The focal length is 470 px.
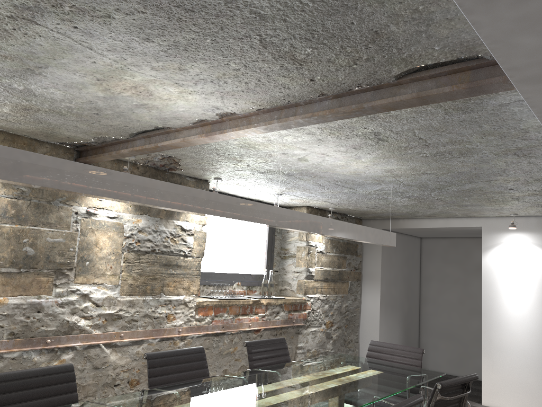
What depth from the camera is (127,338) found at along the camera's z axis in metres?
3.58

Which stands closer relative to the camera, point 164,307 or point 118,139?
point 118,139

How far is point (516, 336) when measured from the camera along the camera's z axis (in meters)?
5.21

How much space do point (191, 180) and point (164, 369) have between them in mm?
1776

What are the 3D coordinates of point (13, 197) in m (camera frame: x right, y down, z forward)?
(-1.65, -0.04, 3.01)

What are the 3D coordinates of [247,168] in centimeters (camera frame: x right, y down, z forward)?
(-18, -27, 365)

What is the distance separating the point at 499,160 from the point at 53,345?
3153 mm

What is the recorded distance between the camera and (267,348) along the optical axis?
3.64 metres

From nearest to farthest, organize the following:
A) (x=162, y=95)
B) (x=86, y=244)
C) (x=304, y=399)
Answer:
(x=162, y=95)
(x=304, y=399)
(x=86, y=244)

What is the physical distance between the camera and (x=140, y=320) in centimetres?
370

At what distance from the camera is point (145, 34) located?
1.59 metres

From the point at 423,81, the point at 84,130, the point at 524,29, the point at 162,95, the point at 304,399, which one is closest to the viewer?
the point at 524,29

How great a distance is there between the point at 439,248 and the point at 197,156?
5.10 meters

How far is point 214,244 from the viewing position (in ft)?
16.1

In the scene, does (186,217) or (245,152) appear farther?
(186,217)

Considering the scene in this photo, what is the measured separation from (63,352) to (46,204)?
1.02m

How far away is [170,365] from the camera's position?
2.94 m

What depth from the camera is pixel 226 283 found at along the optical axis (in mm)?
4977

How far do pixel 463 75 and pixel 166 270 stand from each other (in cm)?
291

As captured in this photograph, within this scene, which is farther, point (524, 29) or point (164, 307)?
point (164, 307)

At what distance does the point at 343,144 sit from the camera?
282 centimetres

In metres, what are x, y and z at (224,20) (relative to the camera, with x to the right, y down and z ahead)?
(-0.14, -0.57, 1.47)

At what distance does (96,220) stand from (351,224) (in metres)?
1.86
